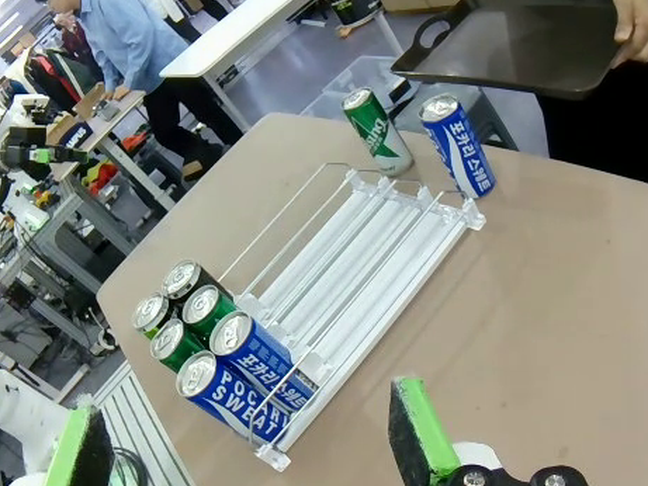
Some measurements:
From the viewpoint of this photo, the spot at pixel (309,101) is 312.3 cm away.
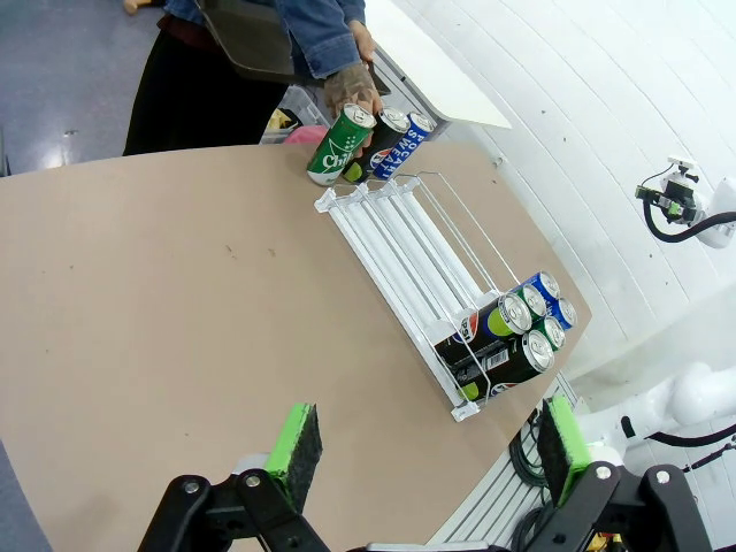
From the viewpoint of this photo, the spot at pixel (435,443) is 50.7 cm away.
